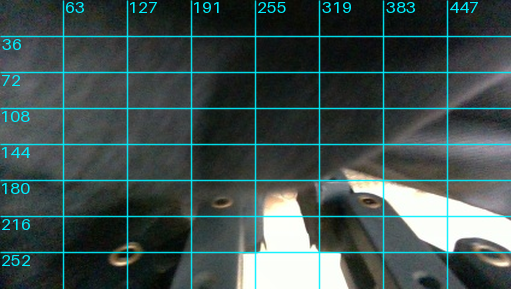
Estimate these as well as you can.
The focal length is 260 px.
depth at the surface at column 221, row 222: 65 millimeters
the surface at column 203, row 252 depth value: 56 millimeters
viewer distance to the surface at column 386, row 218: 67 millimeters
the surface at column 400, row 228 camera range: 64 millimeters
